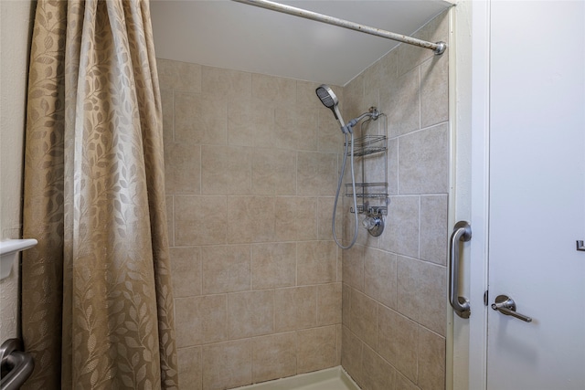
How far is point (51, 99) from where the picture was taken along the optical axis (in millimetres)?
651

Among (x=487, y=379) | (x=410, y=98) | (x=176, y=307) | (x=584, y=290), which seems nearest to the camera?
(x=584, y=290)

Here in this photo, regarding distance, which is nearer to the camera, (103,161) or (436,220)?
(103,161)

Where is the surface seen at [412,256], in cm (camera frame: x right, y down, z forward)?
(55, 28, 117)

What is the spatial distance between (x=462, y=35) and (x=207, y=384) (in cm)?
209

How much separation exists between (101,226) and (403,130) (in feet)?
4.04

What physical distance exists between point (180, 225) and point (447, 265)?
131 cm

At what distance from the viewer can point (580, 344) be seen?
664 millimetres

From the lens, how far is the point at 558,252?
0.70m

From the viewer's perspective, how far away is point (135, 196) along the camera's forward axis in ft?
2.28

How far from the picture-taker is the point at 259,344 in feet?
5.21

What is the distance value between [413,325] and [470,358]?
256 mm

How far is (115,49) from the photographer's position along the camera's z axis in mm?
701

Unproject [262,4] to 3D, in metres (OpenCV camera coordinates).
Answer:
(-0.09, -0.59, 0.80)

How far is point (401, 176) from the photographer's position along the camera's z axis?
1.24 m

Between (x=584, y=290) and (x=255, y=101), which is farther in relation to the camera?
(x=255, y=101)

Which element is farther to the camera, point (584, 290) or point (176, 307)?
point (176, 307)

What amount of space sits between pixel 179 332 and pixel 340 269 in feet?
3.41

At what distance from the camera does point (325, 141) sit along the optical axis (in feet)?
5.70

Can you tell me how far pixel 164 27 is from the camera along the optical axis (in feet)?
3.87

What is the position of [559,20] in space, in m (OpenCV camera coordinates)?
(0.72, -0.47, 0.70)

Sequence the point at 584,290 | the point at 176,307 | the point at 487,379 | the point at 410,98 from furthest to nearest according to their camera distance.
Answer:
the point at 176,307, the point at 410,98, the point at 487,379, the point at 584,290
